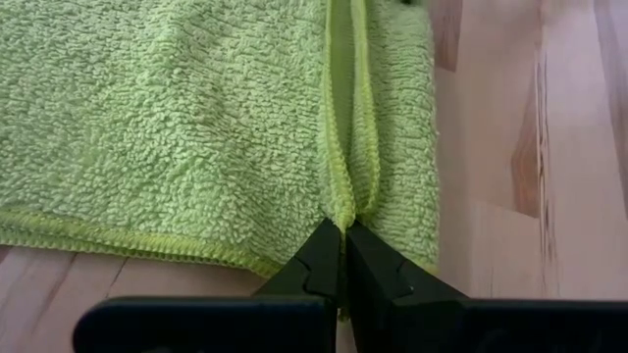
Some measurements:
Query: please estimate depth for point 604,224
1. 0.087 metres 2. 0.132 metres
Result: 2
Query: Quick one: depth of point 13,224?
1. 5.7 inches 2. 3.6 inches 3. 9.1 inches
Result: 2
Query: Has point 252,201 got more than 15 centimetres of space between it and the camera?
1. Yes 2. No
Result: 2
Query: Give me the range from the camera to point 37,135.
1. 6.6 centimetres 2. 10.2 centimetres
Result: 2
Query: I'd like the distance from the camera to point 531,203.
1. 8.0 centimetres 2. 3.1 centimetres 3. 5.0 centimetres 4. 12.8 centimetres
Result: 4
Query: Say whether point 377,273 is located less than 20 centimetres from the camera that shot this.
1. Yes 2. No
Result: 1
